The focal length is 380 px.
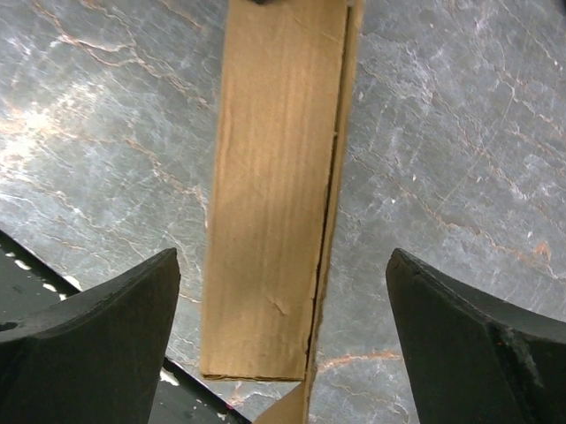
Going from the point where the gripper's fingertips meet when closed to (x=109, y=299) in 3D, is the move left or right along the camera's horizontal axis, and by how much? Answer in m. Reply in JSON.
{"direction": "left", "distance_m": 0.043}

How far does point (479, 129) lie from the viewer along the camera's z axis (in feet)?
0.96

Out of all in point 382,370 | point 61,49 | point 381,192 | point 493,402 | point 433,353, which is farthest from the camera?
point 382,370

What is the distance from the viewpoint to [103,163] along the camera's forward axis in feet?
0.78

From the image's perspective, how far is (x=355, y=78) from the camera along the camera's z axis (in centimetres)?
26.5

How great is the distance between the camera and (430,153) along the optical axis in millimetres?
287

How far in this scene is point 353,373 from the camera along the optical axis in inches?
11.80

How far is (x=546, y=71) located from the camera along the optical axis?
29.9 cm

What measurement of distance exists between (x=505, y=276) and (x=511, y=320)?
0.28 m

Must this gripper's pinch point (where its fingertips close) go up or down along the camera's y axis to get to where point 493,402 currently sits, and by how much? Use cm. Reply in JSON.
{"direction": "down", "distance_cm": 2.0}

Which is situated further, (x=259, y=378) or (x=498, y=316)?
(x=259, y=378)

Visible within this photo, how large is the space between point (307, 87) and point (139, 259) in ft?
0.53

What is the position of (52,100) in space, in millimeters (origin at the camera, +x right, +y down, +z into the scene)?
(-136, -66, 225)

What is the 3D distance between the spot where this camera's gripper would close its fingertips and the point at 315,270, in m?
0.03

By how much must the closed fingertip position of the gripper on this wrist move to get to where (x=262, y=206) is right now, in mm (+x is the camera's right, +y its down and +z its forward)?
(-9, -20, 16)

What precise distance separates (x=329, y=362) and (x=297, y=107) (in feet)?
0.69

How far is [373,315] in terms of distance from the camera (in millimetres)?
296

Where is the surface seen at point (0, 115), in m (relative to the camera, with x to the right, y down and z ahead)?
(-0.163, -0.056, 0.221)

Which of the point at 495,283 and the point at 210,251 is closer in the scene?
the point at 210,251

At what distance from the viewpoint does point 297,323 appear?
172 millimetres

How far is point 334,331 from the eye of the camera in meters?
0.29

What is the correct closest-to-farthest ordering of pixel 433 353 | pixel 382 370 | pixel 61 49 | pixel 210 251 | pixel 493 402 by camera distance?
pixel 493 402 → pixel 433 353 → pixel 210 251 → pixel 61 49 → pixel 382 370

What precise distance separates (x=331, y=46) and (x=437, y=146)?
15.9 centimetres

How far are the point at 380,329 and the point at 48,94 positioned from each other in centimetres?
27.9

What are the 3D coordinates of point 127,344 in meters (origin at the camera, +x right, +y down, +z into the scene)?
(-0.041, 0.035, 0.100)

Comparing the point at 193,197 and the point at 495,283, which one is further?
the point at 495,283

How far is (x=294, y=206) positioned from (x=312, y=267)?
0.03m
